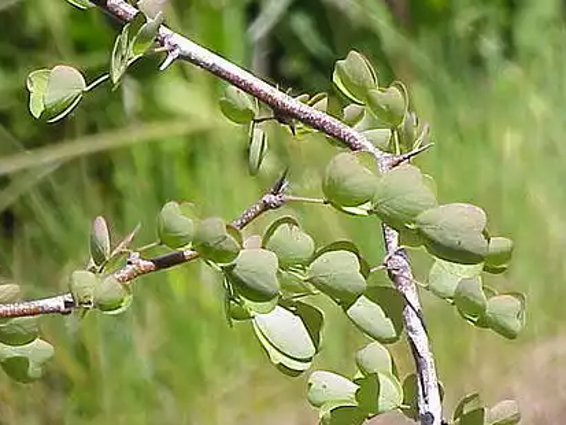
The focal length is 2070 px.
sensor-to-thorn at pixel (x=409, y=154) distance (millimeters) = 549
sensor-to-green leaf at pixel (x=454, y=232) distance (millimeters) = 517
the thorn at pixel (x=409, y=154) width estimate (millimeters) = 2
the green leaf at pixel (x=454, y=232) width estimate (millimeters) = 15
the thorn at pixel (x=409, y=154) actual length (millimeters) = 12
